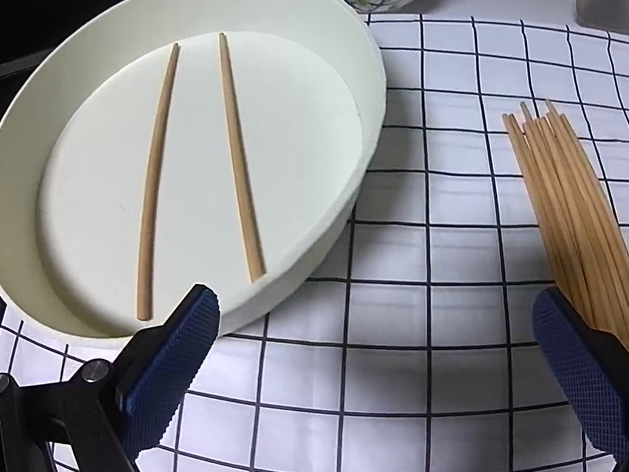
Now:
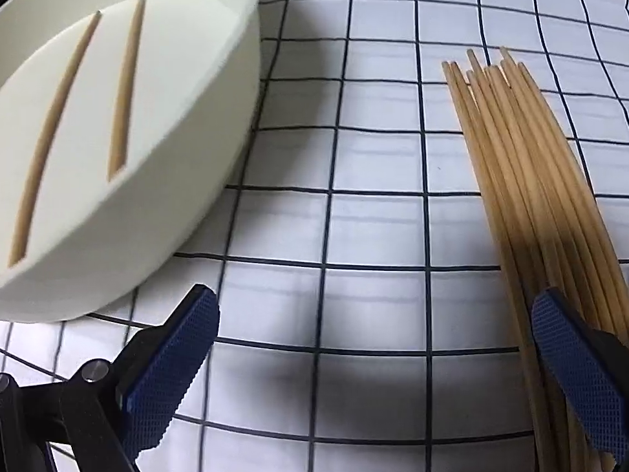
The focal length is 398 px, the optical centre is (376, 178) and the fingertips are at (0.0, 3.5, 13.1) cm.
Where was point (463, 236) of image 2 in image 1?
[526, 259]
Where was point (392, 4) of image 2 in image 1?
[457, 57]
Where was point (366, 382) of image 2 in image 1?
[450, 369]
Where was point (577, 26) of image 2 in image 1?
[605, 78]
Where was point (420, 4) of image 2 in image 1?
[480, 59]
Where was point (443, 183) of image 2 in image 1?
[509, 218]
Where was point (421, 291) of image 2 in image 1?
[498, 301]
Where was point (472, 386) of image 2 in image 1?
[533, 369]
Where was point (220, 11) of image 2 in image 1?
[309, 57]
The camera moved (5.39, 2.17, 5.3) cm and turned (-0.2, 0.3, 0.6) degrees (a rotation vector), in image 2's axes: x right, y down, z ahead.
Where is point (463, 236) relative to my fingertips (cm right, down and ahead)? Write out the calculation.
Same point in image 1: (526, 259)
Lens distortion: too large to triangulate
Depth ≈ 18.5 cm
Right of the camera = (x − centre x) × depth / focal length = (463 − 376) × 18.5 / 398 = 4.0 cm
Down from the camera = (y − centre y) × depth / focal length = (236 − 178) × 18.5 / 398 = 2.7 cm
Offset = (right, down, depth) − fingertips = (4.0, 2.7, 18.5) − (0.0, 3.5, 13.1) = (4.0, -0.8, 5.4) cm
Would closing now pinch that exact spot? no
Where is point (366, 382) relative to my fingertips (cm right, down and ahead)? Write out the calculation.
Same point in image 1: (450, 369)
Lens distortion: too large to triangulate
Depth ≈ 14.9 cm
Right of the camera ≈ -0.4 cm
Down from the camera ≈ 8.4 cm
Offset = (right, down, depth) − fingertips = (-0.4, 8.4, 14.9) − (0.0, 3.5, 13.1) = (-0.4, 4.9, 1.8) cm
Would closing now pinch that exact spot? no
